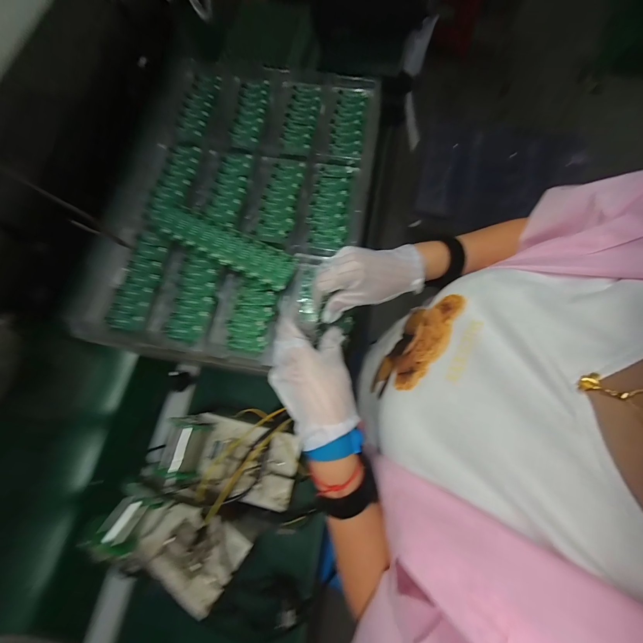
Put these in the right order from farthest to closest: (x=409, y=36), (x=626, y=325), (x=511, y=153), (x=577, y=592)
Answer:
1. (x=511, y=153)
2. (x=409, y=36)
3. (x=626, y=325)
4. (x=577, y=592)

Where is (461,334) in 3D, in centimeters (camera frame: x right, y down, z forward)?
(11.1, 1.0, 22.9)

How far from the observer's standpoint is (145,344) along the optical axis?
0.421 metres

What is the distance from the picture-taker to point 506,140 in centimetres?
95.2

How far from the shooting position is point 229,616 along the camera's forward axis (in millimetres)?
439

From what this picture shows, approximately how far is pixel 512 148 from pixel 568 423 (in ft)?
3.807

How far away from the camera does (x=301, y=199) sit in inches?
19.02

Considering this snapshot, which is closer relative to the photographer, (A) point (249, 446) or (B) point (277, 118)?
(A) point (249, 446)

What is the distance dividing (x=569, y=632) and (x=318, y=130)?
62.8 centimetres

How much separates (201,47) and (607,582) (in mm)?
1459

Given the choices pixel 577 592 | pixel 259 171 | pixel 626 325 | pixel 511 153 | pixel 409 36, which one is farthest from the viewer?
pixel 511 153

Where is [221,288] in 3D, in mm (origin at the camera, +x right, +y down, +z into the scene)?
(-155, -52, 445)

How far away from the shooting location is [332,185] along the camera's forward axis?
48.9 centimetres

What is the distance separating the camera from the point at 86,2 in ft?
2.227

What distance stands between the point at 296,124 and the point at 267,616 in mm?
827

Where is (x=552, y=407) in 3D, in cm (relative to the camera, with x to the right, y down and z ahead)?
(13.2, 4.9, 16.4)

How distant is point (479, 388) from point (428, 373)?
0.041 m

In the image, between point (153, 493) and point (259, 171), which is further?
point (259, 171)

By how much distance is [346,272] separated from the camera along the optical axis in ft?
0.936

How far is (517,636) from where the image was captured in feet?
0.420

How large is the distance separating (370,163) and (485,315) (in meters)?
0.412

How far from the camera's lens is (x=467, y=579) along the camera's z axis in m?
0.150

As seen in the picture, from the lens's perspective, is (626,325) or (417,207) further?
(417,207)
